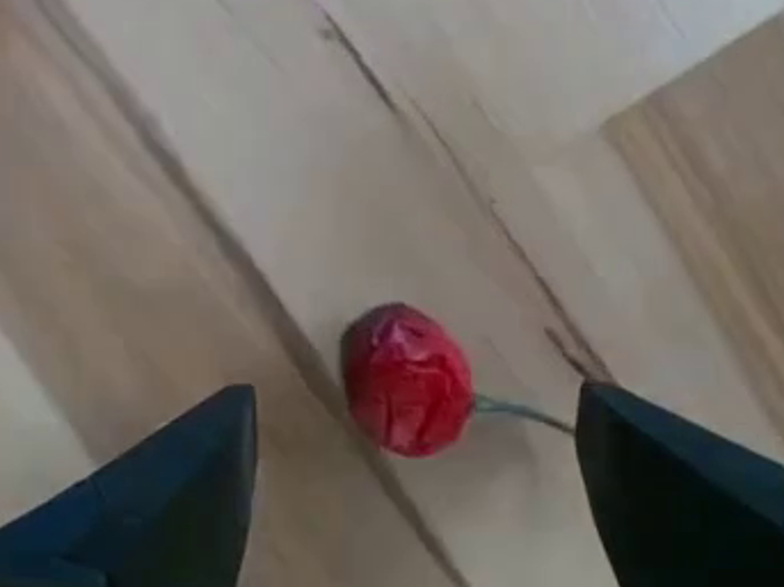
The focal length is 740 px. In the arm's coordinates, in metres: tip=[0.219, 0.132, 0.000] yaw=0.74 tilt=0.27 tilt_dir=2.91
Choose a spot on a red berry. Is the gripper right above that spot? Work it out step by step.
Red berry: at (405, 366)
Where the gripper would land: (426, 414)
Offset right in the image ≈ -0.002 m
Offset up in the image ≈ 0.008 m
Image right, in the arm's axes = (cos(yaw), sin(yaw)) = (cos(0.74), sin(0.74)) = (0.738, 0.674)
Image up, in the arm's axes = (-sin(yaw), cos(yaw)) = (-0.674, 0.738)
Move = offset right × image right + offset up × image up = -0.002 × (0.738, 0.674) + 0.008 × (-0.674, 0.738) = (-0.007, 0.005) m
New position = tip + move = (0.219, 0.132) + (-0.007, 0.005) = (0.212, 0.137) m
Distance to move = √((-0.007)² + 0.005²) = 0.009 m
Lined up (within 0.02 m)? 0.009 < 0.02, so yes
